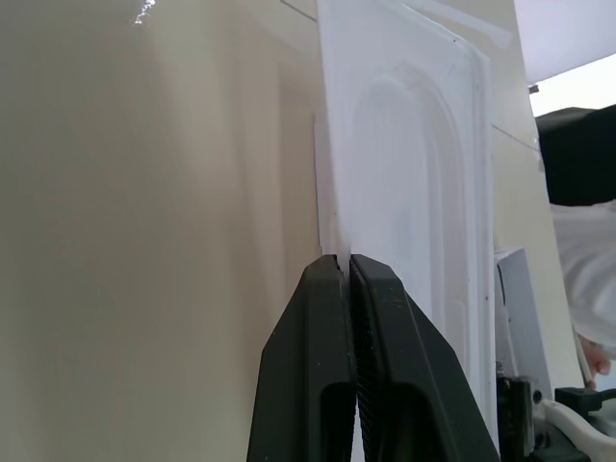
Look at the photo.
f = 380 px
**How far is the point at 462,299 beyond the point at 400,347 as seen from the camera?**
by 9.7 centimeters

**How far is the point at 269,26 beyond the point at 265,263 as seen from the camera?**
by 2.4 centimeters

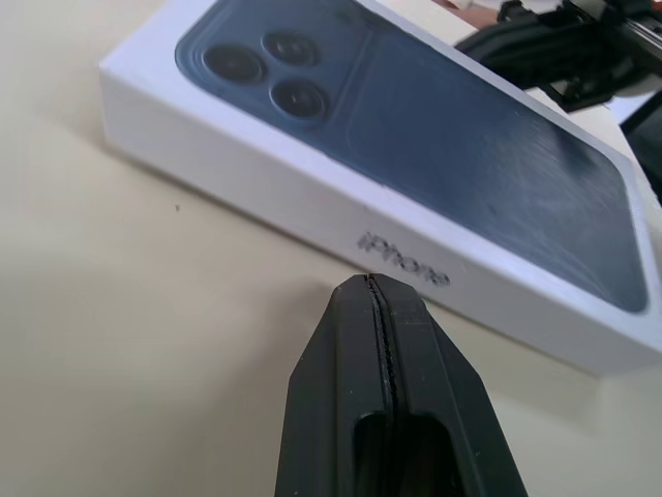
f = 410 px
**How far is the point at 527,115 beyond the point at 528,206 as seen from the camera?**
by 3.5 centimeters

